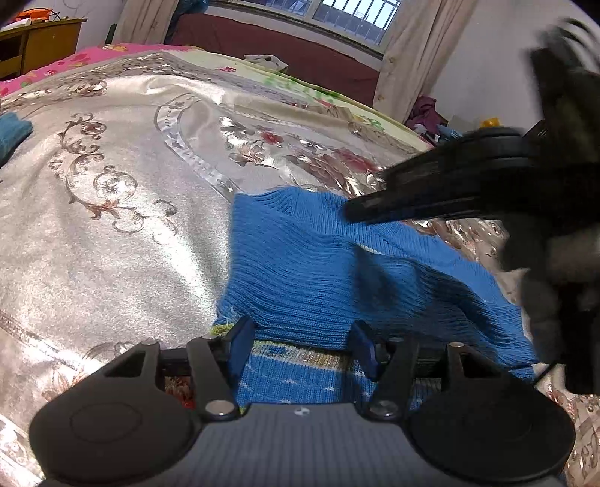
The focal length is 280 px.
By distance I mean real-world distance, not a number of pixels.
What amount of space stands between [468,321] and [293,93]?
2.589 feet

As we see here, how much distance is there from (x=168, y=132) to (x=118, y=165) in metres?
0.093

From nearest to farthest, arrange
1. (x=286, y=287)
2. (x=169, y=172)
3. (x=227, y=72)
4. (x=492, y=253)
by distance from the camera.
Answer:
(x=286, y=287) → (x=169, y=172) → (x=492, y=253) → (x=227, y=72)

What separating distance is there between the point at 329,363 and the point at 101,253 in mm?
148

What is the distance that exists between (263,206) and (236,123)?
19.7 cm

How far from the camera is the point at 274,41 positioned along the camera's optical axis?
1505mm

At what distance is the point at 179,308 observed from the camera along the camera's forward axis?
0.140 meters

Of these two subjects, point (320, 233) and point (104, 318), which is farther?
point (320, 233)

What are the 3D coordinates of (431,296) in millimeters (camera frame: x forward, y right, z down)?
(208, 105, 30)

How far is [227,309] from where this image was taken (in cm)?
14.7

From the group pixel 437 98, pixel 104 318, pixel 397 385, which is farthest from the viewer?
pixel 437 98

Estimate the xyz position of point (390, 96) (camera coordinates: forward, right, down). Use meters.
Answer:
(1.656, 0.632, -1.150)

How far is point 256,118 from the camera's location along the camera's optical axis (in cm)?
39.6

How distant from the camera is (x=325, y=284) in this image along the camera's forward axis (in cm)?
17.4

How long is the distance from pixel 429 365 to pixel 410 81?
207.5cm

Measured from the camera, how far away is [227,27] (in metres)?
1.429

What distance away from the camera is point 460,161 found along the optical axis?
91 mm

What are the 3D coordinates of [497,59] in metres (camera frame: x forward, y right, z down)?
(1.264, 1.451, -1.487)

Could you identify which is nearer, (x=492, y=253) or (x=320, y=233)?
(x=320, y=233)

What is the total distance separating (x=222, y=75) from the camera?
643mm

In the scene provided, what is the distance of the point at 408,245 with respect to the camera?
0.271 metres

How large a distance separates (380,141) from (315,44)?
1.488 metres

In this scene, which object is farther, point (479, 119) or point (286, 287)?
point (479, 119)
